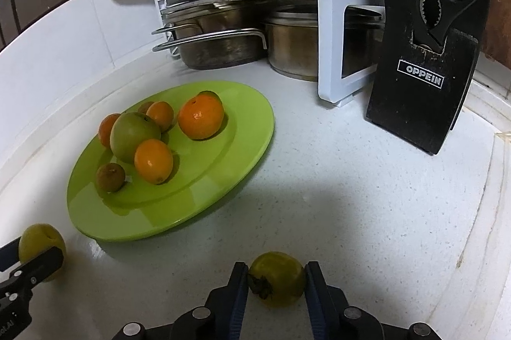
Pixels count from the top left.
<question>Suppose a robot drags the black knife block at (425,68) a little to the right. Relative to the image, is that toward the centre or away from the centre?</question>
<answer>away from the centre</answer>
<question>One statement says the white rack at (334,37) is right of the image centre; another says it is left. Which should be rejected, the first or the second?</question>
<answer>the second</answer>
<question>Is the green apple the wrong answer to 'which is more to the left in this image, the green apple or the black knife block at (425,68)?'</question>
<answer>no</answer>
